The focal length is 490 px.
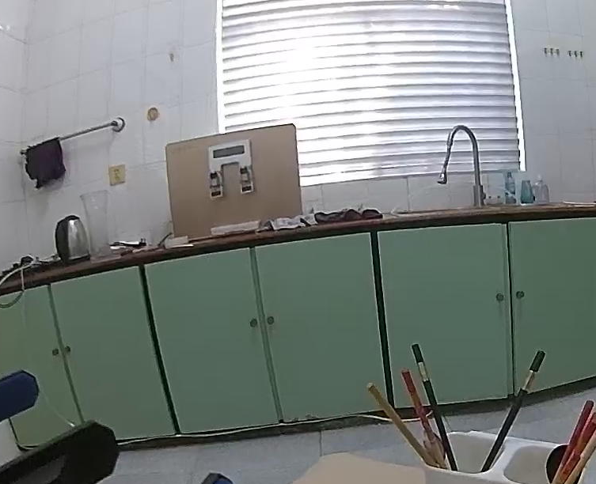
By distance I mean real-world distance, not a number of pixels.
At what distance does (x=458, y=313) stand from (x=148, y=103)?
1.75 metres

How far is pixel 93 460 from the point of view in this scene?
4.93 inches

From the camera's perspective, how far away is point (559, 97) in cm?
215.7

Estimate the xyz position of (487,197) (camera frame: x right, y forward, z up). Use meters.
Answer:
(0.891, 2.211, 0.234)

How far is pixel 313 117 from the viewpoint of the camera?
2.25 metres

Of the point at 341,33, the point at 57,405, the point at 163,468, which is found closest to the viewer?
the point at 163,468

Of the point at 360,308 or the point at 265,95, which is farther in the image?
the point at 265,95

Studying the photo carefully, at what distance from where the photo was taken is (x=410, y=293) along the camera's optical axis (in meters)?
1.71

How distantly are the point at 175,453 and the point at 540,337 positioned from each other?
1.53 meters

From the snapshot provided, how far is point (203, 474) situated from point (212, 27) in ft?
6.46

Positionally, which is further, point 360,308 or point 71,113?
point 71,113

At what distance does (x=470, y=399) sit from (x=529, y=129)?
4.486ft

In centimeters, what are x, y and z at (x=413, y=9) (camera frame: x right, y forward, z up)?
(48.7, 218.3, 117.8)

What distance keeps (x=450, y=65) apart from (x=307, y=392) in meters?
1.65

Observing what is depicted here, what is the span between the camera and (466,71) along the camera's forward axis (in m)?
2.19

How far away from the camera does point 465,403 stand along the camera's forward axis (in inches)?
68.91

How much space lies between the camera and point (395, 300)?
172.1 cm

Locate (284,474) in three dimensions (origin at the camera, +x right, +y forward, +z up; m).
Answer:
(-0.074, 1.513, -0.769)

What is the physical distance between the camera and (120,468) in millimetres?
1704

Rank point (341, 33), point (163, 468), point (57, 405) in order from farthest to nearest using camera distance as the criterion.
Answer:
point (341, 33) → point (57, 405) → point (163, 468)

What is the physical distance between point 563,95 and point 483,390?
156.3 cm

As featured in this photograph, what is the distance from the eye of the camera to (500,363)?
1.70 meters

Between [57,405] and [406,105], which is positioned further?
[406,105]
